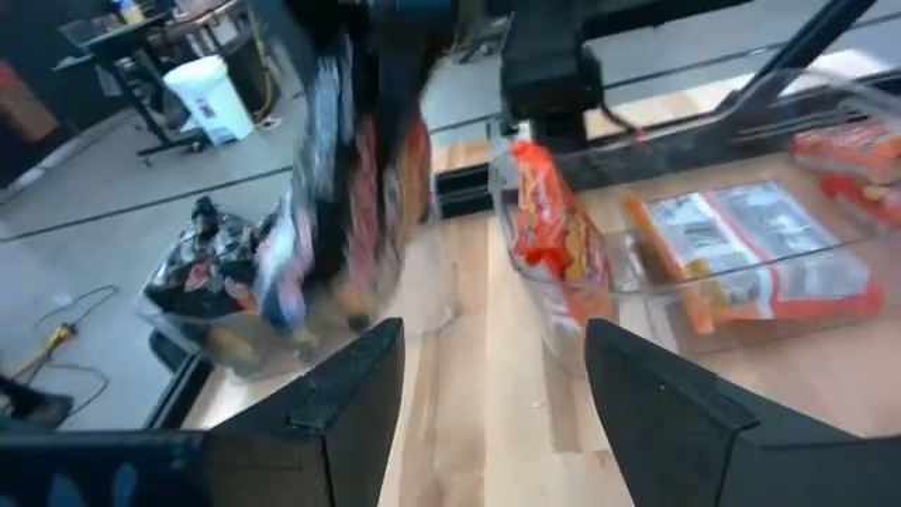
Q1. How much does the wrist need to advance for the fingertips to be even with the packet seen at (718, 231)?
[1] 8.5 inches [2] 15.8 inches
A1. [1] 8.5 inches

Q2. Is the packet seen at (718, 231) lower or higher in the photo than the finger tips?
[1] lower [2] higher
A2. [2] higher

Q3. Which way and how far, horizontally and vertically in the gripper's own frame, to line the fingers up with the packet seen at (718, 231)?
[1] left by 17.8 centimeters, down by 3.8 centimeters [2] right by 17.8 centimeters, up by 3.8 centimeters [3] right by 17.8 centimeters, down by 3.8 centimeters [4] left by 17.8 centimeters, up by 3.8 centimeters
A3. [3] right by 17.8 centimeters, down by 3.8 centimeters

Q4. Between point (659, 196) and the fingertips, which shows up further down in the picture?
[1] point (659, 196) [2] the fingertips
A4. [2] the fingertips

